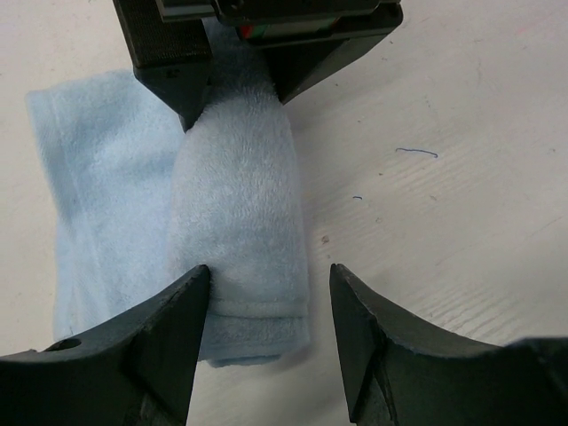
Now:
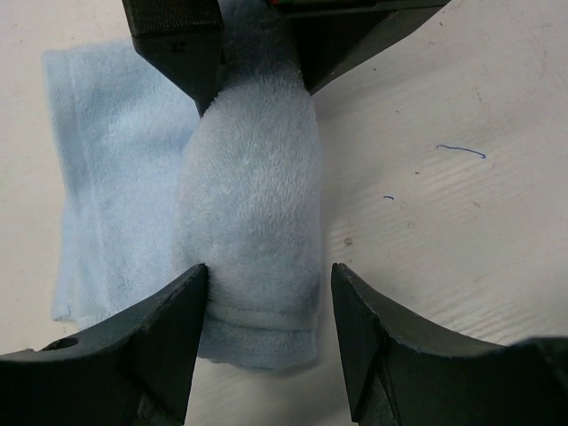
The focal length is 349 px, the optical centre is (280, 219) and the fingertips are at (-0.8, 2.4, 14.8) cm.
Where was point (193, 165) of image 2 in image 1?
[191, 170]
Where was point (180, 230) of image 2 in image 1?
[179, 234]
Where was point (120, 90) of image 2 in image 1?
[101, 121]
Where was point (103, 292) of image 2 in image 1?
[103, 309]
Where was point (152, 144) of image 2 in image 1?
[136, 168]
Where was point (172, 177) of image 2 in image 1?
[158, 198]
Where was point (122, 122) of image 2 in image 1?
[107, 151]
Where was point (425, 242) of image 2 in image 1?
[392, 234]
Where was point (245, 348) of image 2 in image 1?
[245, 338]
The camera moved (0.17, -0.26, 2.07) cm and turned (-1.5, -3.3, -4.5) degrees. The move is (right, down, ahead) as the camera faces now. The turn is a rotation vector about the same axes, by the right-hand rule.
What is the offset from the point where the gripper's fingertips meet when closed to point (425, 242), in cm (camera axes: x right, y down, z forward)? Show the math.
In image 1: (392, 234)
Lens distortion: small
Without the rotation = (392, 234) rotated by (1.5, 3.3, 4.5) degrees = (413, 235)
Parallax in x = 413 - 425 = -12 px
Pixels from centre = 413 - 280 = 133 px
Depth = (focal length · move right - pixels from centre · move ahead) / parallax = (349 · 0.17 - 133 · 2.07) / (-12) = (59.33 - 275.31) / (-12) = -215.98 / (-12) = 18.0 cm
Right of the camera = (x - centre x) · depth / focal length = (425 - 280) · 18.0 / 349 = 7.5 cm
Down from the camera = (y - centre y) · depth / focal length = (242 - 219) · 18.0 / 349 = 1.2 cm
Offset = (right, down, depth) - fingertips = (7.5, 1.2, 18.0) - (-0.8, 2.4, 14.8) = (8.3, -1.2, 3.2) cm
Would the fingertips close on that exact spot? no
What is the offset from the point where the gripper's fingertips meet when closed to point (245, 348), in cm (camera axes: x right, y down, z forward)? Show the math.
In image 1: (245, 338)
Lens distortion: small
Without the rotation = (245, 338) rotated by (1.5, 3.3, 4.5) degrees = (257, 325)
Parallax in y = 325 - 348 = -23 px
Pixels from centre = 325 - 219 = 106 px
Depth = (focal length · move down - pixels from centre · move ahead) / parallax = (349 · (-0.26) - 106 · 2.07) / (-23) = (-90.74 - 219.42) / (-23) = -310.16 / (-23) = 13.5 cm
Right of the camera = (x - centre x) · depth / focal length = (245 - 280) · 13.5 / 349 = -1.4 cm
Down from the camera = (y - centre y) · depth / focal length = (348 - 219) · 13.5 / 349 = 5.0 cm
Offset = (right, down, depth) - fingertips = (-1.4, 5.0, 13.5) - (-0.8, 2.4, 14.8) = (-0.6, 2.6, -1.3) cm
Would the fingertips close on that exact spot? maybe
